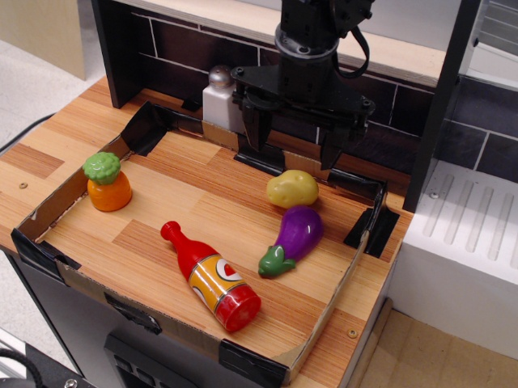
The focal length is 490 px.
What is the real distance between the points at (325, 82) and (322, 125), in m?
0.032
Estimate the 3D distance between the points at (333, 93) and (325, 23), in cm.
6.5
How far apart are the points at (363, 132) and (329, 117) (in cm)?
2.6
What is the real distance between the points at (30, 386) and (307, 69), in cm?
23.7
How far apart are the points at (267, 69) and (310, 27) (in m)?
0.073
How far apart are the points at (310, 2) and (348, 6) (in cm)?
2.2
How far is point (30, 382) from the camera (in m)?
0.253
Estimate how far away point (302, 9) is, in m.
0.276
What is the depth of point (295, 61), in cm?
30.8
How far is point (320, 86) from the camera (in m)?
0.320
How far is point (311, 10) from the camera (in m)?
0.271
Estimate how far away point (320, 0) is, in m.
0.266
